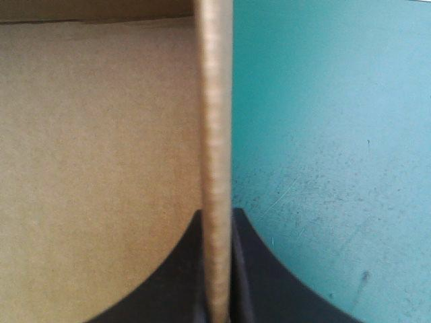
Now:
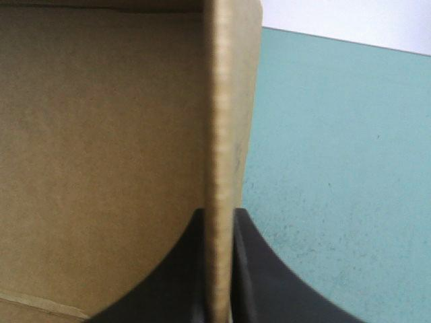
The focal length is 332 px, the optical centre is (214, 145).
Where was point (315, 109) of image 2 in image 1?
[367, 69]
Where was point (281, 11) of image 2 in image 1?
out of view
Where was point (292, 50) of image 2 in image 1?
[353, 12]
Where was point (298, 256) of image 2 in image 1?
[325, 202]
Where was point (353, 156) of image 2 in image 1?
[400, 115]
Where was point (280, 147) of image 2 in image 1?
[324, 105]
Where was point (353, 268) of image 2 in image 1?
[379, 218]
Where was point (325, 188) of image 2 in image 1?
[363, 145]
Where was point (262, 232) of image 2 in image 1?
[294, 179]
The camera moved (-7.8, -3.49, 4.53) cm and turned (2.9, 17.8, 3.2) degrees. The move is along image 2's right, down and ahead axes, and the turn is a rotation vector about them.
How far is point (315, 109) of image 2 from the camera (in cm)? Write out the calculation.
In image 1: (367, 69)
Lens distortion: small
Corrected for the turn = (367, 69) rotated by (-2.9, -17.8, -3.2) degrees = (250, 87)
Disparity in x = 250 - 315 = -65 px
Pixels from centre = 250 - 214 = 36 px
Depth = (focal length × move right - pixels from centre × move ahead) / disparity = (332 × (-7.8) - 36 × 4.53) / (-65) = (-2589.6 - 163.08) / (-65) = -2752.68 / (-65) = 42.3 cm
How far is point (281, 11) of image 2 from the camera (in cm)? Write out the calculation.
In image 1: out of view, so can't triangulate
Depth ≈ 49.7 cm
